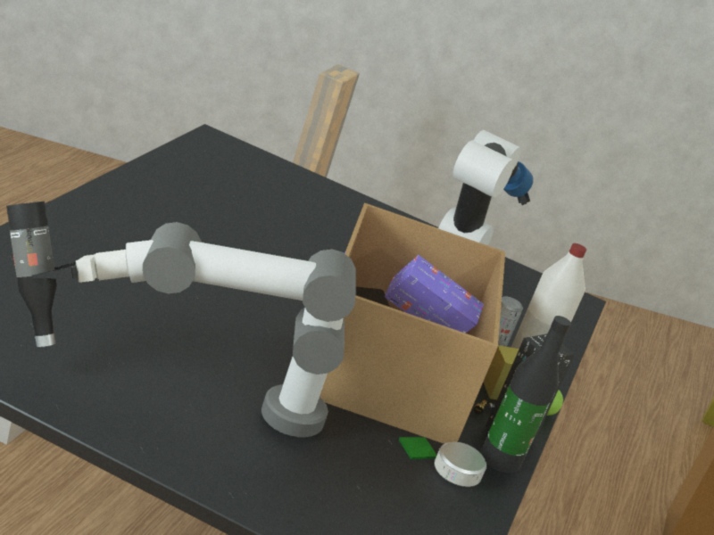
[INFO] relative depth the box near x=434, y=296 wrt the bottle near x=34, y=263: 36 cm
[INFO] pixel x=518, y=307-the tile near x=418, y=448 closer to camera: the tile near x=418, y=448
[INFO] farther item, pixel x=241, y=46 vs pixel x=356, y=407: pixel x=241, y=46
